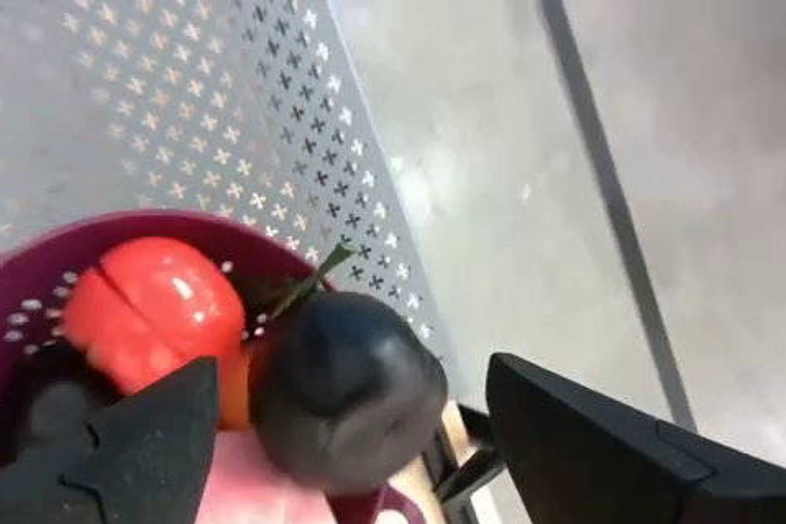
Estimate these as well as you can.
If this photo were turned upside down, would the red ball at (148,312) show up to the right or left of the black ball at (343,395)?
Answer:
right
Which way in the image would the red ball at (148,312) need to slide to cover the black ball at (343,395), left or right?
Answer:
right
